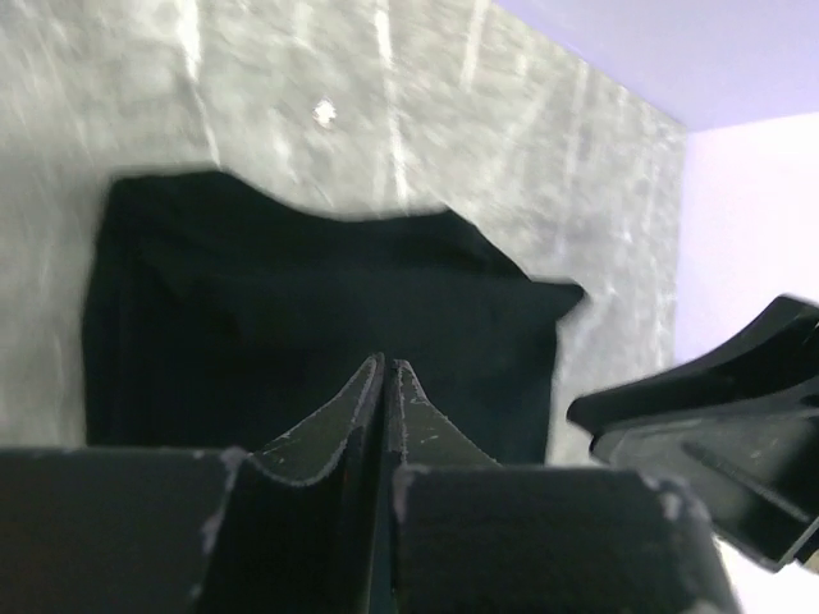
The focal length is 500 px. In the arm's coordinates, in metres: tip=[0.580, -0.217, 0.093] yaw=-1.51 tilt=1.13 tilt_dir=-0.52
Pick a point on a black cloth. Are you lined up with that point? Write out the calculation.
Black cloth: pixel (237, 306)
Going straight down, the gripper lands at: (261, 351)
Offset right in the picture ≈ -0.011 m
Offset up in the picture ≈ 0.018 m
Picture right, in the arm's axes = (cos(yaw), sin(yaw)) = (cos(-1.51), sin(-1.51)) = (0.061, -0.998)
Picture up, in the arm's axes = (-sin(yaw), cos(yaw)) = (0.998, 0.061)
Move = offset right × picture right + offset up × picture up = -0.011 × (0.061, -0.998) + 0.018 × (0.998, 0.061) = (0.017, 0.012) m
New position = tip + move = (0.580, -0.217) + (0.017, 0.012) = (0.597, -0.205) m
Length of the move = √(0.017² + 0.012²) = 0.021 m
Lined up (within 0.02 m)? 0.021 ≥ 0.02, so no
